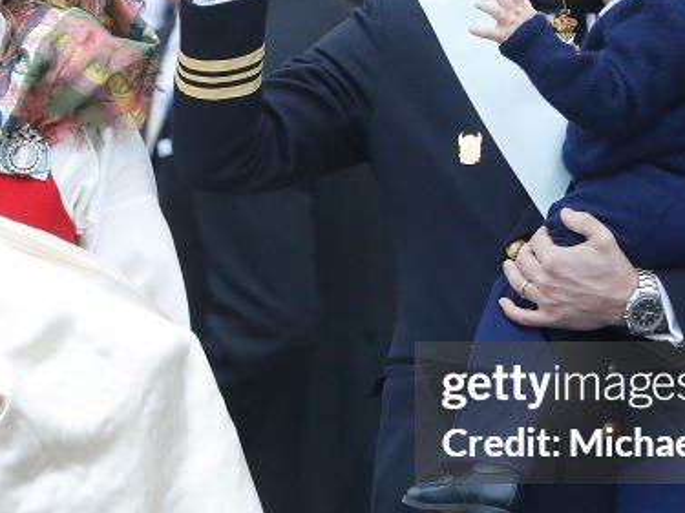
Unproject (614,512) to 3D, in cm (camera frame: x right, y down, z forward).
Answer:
(34, 32, 736)

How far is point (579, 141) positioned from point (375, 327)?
256 centimetres

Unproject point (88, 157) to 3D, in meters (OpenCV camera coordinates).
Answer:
(-0.33, -0.13, 7.57)

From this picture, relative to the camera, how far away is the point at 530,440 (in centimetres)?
734

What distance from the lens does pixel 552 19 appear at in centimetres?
771

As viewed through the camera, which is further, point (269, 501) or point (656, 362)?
point (269, 501)

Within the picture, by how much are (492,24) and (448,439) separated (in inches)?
24.9

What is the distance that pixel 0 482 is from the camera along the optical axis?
22.9 feet

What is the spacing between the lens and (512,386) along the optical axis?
7355 millimetres

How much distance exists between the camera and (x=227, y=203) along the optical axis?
9.51 m

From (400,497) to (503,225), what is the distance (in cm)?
37

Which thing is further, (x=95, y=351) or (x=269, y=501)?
(x=269, y=501)

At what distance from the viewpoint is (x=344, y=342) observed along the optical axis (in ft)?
32.7

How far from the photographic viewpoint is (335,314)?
996 cm

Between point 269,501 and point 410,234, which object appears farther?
point 269,501

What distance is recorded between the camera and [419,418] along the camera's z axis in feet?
24.6

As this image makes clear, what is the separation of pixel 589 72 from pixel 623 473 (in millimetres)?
542

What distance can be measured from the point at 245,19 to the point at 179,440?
0.56 meters

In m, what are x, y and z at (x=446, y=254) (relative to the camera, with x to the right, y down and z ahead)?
(0.13, 0.00, 7.60)

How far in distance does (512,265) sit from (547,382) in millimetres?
164

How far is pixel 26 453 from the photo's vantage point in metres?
6.99
